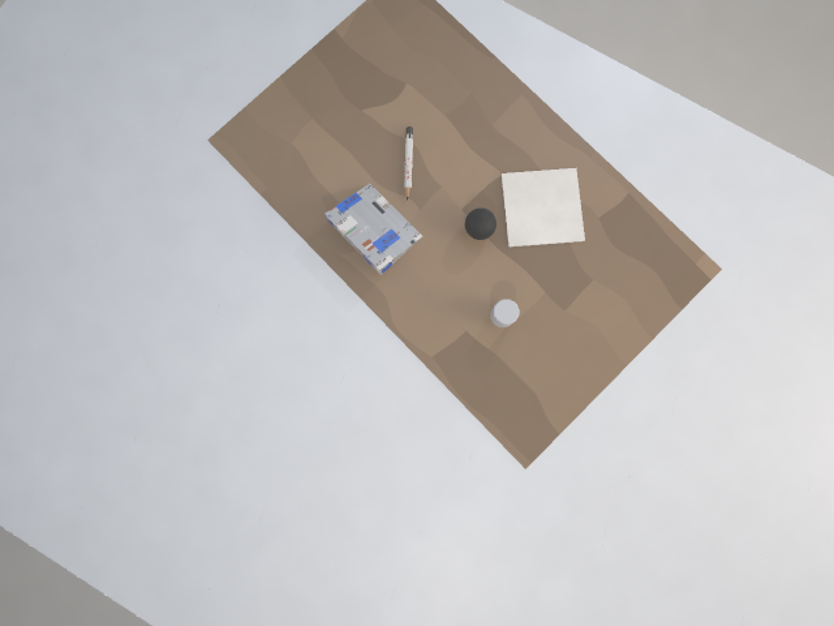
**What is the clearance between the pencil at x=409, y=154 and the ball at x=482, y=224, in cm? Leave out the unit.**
8.6

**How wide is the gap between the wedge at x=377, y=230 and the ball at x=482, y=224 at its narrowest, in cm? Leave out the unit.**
6.0

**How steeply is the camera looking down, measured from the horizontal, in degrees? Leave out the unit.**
82

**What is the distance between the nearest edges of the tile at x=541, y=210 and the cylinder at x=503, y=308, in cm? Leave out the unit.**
7.9

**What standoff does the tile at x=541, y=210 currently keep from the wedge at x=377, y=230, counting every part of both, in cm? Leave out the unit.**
11.6

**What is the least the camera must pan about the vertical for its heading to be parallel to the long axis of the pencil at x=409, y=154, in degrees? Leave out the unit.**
4

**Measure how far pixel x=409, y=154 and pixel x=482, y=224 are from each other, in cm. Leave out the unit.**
15.0

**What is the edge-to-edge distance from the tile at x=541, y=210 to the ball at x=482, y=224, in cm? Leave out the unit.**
2.1

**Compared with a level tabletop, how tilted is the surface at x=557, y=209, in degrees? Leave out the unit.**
0

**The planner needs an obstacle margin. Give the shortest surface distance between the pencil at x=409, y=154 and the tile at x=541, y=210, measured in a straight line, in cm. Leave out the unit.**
12.5

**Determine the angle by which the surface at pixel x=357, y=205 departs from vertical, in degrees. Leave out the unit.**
66

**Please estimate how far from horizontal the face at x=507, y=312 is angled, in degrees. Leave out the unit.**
0

